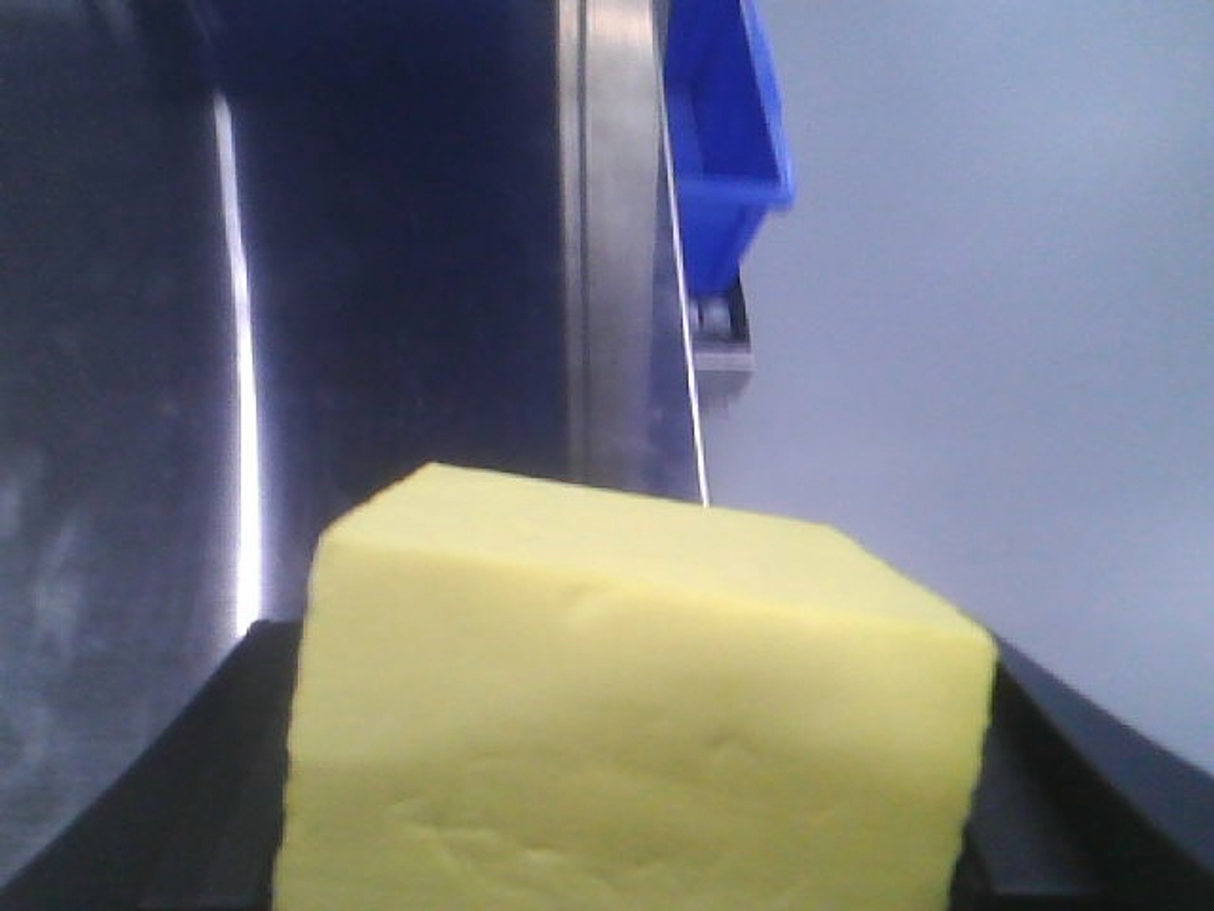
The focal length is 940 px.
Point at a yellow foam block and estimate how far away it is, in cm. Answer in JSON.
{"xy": [626, 665], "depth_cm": 7.7}
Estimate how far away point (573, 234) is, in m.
0.370
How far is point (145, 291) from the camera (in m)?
0.340
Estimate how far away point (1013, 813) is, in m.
0.084
